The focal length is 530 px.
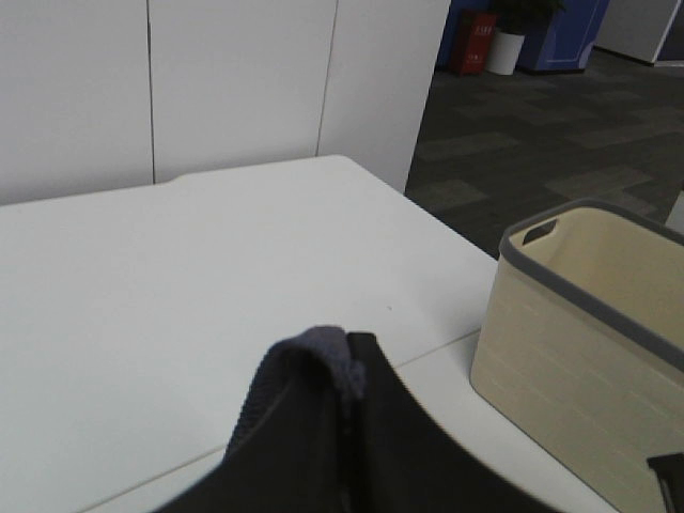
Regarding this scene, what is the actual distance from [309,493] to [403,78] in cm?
136.9

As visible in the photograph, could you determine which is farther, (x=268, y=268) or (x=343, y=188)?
(x=343, y=188)

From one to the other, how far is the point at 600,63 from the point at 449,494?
7411 mm

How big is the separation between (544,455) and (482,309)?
0.836ft

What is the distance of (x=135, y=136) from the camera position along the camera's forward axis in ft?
3.21

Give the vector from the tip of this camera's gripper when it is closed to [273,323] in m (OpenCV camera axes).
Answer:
(-0.091, 0.092, 0.599)

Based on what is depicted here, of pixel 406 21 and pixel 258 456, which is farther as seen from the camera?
pixel 406 21

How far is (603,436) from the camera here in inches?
21.32

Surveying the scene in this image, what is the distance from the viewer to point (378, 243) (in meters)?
0.94

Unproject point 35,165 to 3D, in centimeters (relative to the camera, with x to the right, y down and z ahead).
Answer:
(-51.6, -11.5, 90.2)

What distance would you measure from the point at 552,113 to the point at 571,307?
4237 mm

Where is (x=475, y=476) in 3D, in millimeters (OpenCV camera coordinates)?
(17, 31, 67)

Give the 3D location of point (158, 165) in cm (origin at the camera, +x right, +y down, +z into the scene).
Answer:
(-35.4, -13.2, 103.2)

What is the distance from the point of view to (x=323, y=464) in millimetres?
70

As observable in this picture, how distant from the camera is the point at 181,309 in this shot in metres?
0.72

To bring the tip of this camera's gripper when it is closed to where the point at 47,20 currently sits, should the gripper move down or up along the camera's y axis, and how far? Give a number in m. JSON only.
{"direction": "up", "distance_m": 0.353}

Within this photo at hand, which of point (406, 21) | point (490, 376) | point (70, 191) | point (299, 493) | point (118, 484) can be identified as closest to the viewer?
point (299, 493)

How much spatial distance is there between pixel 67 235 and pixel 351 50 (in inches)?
28.19

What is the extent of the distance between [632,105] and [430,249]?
4905 mm

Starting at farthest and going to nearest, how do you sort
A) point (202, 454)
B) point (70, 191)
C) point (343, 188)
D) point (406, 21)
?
point (406, 21)
point (343, 188)
point (70, 191)
point (202, 454)

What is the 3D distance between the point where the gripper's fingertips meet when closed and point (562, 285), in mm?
464

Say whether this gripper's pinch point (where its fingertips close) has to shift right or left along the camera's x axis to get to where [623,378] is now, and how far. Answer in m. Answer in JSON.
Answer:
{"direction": "right", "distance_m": 0.270}

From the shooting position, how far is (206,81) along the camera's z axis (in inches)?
39.82

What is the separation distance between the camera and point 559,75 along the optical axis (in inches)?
220.61

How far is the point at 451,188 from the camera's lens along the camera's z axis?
288.0cm

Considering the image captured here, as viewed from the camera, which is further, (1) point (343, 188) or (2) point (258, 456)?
(1) point (343, 188)

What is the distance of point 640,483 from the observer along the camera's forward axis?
0.52 m
